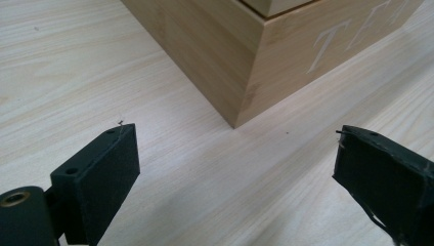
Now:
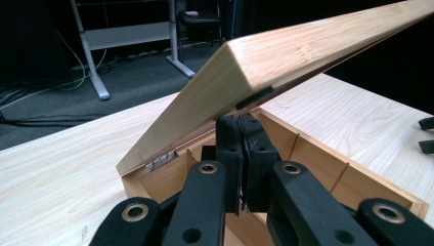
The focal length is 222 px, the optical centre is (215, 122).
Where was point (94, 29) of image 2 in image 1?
out of view
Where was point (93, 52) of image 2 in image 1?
out of view
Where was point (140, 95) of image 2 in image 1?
out of view
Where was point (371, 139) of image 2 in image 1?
out of view
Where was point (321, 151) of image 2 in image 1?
out of view
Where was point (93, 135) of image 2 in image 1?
out of view
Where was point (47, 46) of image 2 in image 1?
out of view
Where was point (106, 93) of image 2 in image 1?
out of view
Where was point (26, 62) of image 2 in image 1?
out of view
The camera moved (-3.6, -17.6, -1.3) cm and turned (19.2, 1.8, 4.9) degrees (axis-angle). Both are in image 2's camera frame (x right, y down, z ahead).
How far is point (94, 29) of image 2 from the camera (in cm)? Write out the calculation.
Same point in image 1: out of view, so can't triangulate
Depth by eye ≈ 170.4 cm
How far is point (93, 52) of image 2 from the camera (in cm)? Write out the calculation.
Same point in image 1: out of view, so can't triangulate
Depth by eye ≈ 193.5 cm
